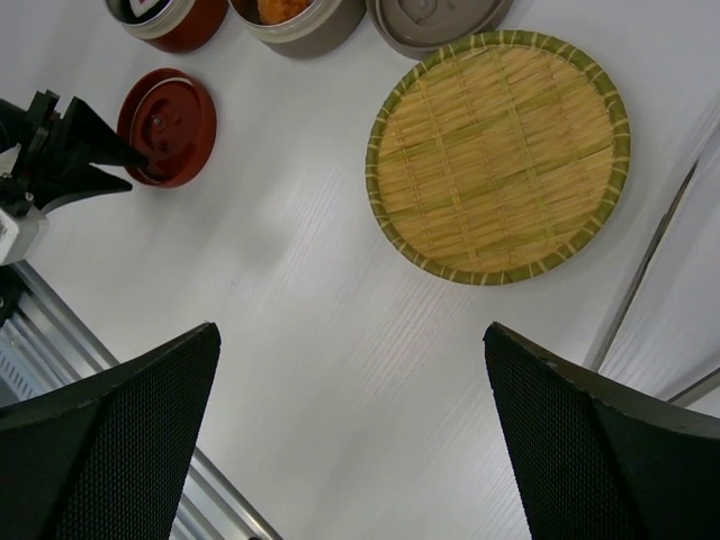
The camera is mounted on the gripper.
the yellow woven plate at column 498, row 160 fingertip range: 22.1 cm.
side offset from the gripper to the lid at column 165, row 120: Left by 19.2 cm.
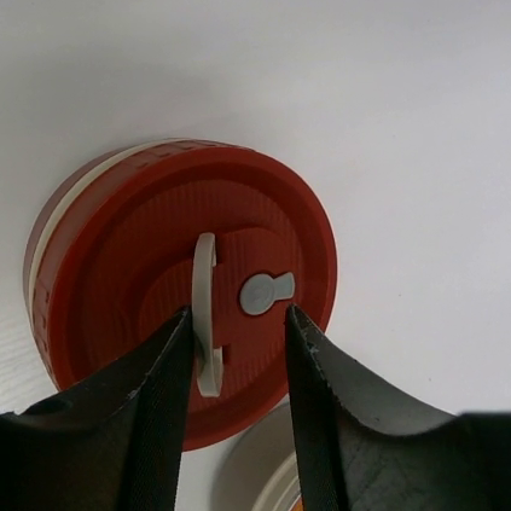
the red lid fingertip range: 4.3 cm.
